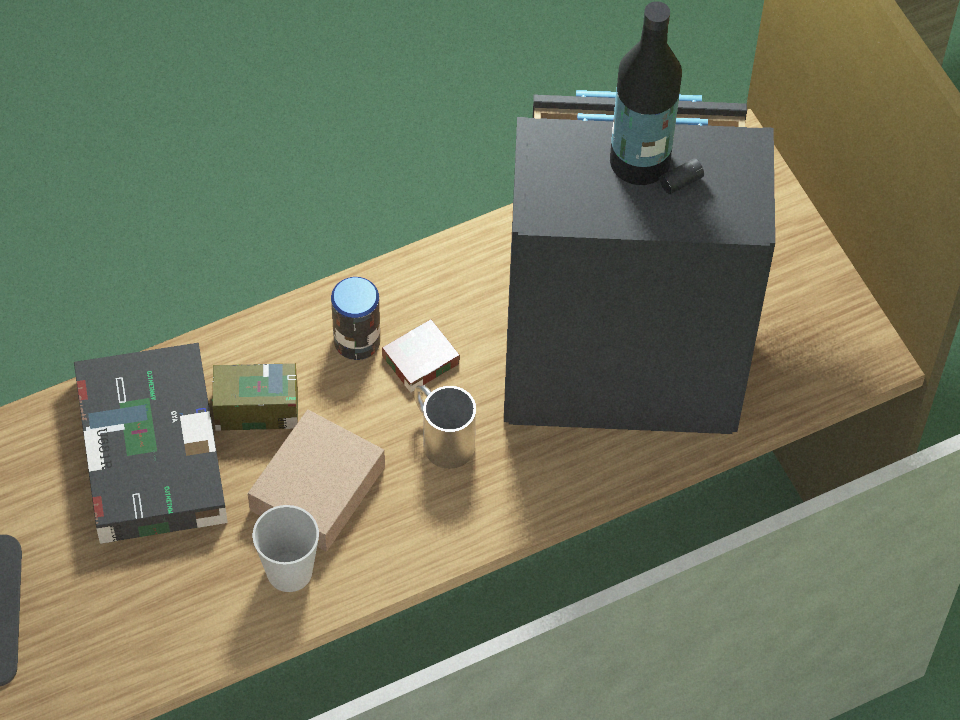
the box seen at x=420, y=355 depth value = 3.77 meters
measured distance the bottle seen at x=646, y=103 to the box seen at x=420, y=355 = 0.68 meters
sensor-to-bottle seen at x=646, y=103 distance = 3.22 meters
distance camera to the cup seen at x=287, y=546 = 3.63 meters
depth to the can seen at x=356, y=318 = 3.69 meters
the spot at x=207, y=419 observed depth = 3.68 meters
